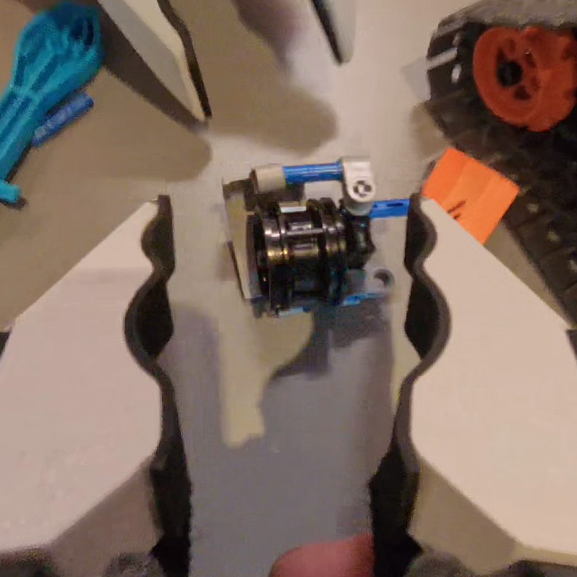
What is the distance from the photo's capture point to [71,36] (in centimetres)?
19.1

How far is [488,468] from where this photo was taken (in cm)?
7.2

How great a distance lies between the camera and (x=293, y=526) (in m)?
0.162

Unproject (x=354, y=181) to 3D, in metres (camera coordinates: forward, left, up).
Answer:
(0.150, -0.017, 0.029)

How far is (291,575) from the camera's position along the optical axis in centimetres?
15.8

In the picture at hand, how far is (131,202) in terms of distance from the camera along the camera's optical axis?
18.4cm

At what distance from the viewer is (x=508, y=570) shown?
0.065 metres

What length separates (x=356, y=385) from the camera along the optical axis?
173mm

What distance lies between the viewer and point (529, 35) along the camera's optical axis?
0.530ft

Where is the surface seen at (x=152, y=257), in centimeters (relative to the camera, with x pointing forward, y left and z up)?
(11.1, 2.6, 0.7)

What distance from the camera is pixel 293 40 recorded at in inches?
8.03

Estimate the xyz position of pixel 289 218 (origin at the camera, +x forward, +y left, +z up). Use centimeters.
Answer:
(14.8, 0.0, 1.9)
